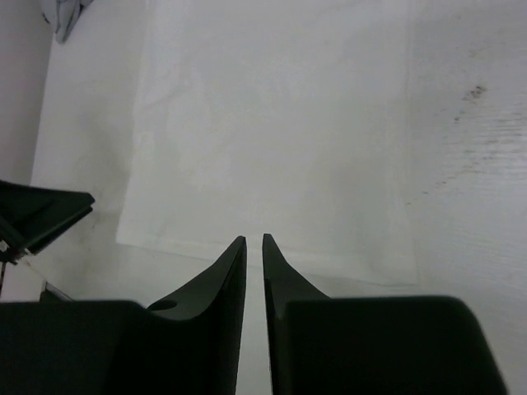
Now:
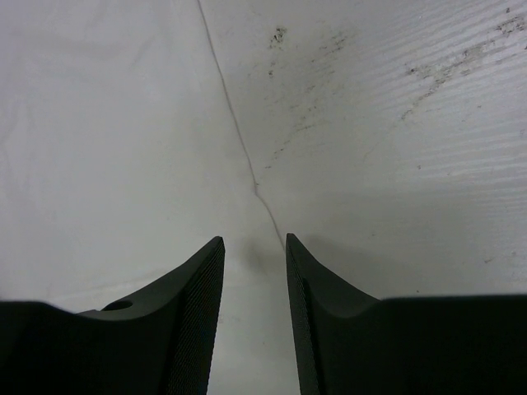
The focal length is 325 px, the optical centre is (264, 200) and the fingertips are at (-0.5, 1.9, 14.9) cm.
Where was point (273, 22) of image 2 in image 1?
[476, 81]
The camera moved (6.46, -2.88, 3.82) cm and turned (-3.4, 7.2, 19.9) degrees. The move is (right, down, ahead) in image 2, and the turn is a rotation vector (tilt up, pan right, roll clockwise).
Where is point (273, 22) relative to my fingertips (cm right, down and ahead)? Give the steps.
In image 1: (476, 81)
Lens distortion: small
Without the rotation = (476, 81) rotated by (3.4, -7.2, -19.9) degrees = (375, 10)
Disparity in x = 375 - 273 = 102 px
Pixels from centre = 375 - 264 = 111 px
Depth = (focal length * move right - pixels from centre * move ahead) / disparity = (325 * 6.46 - 111 * 3.82) / 102 = (2099.5 - 424.02) / 102 = 1675.48 / 102 = 16.4 cm
Right of the camera = (x - centre x) * depth / focal length = (273 - 264) * 16.4 / 325 = 0.5 cm
Down from the camera = (y - centre y) * depth / focal length = (22 - 200) * 16.4 / 325 = -9.0 cm
Offset = (right, down, depth) - fingertips = (0.5, -9.0, 16.4) - (-0.5, 1.9, 14.9) = (1.0, -10.9, 1.5) cm
Would closing now pinch that exact spot? no
